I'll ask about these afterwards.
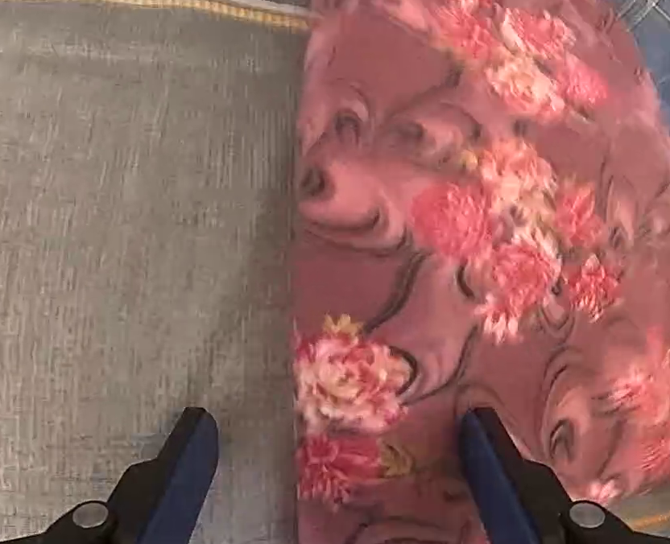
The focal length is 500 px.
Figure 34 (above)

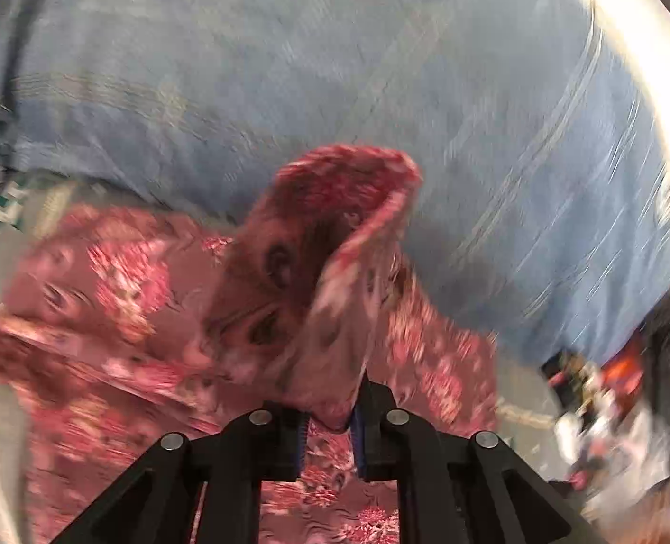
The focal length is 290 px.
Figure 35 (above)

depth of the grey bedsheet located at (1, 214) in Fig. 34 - 5 in
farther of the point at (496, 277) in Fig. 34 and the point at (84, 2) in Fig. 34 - the point at (84, 2) in Fig. 34
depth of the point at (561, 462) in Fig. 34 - 5 in
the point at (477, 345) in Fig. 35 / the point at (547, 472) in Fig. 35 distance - 10 in
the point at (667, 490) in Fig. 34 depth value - 7 in
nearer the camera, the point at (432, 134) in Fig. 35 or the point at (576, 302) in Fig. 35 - the point at (432, 134) in Fig. 35
